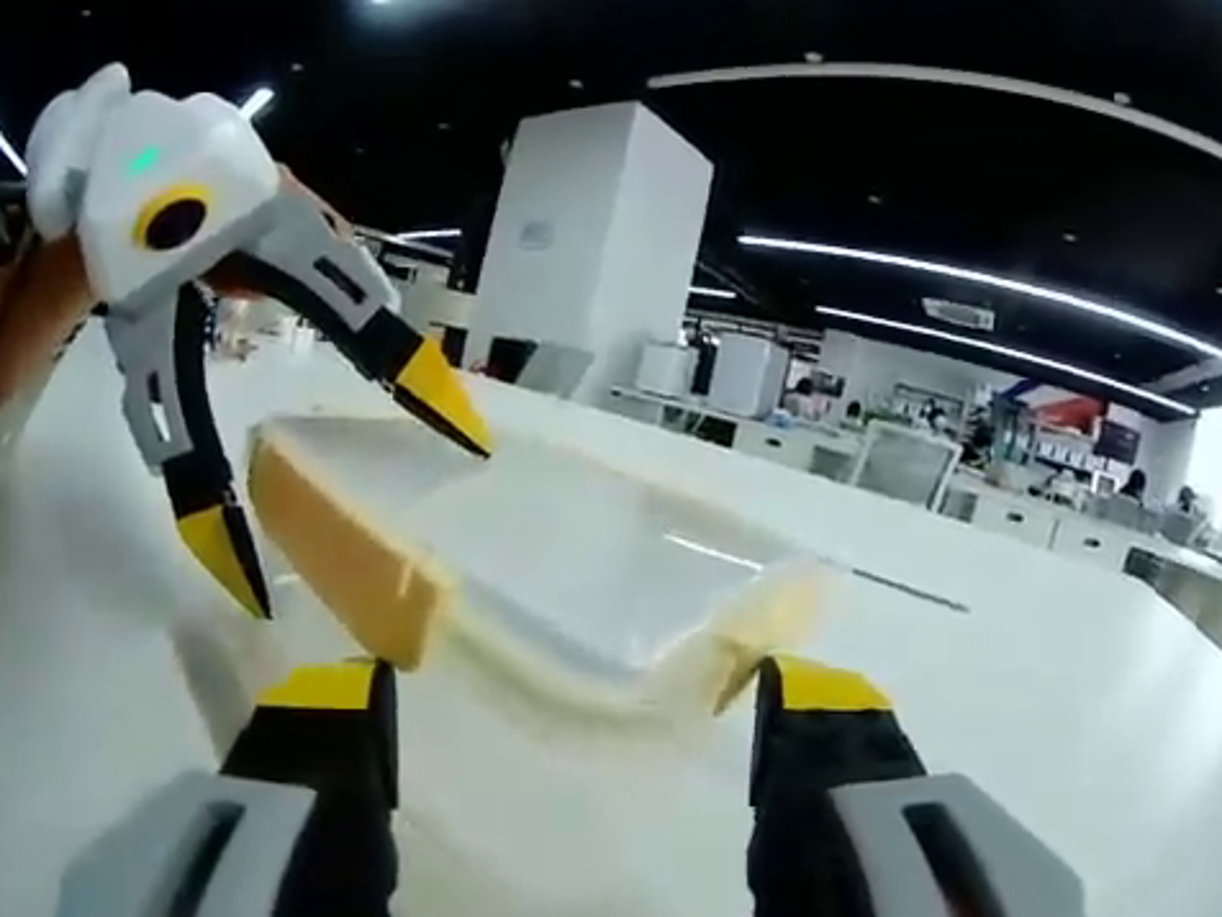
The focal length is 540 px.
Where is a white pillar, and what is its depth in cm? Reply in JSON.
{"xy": [604, 196], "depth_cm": 314.3}
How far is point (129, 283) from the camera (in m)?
0.138
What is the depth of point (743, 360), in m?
2.651
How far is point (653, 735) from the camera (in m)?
0.183
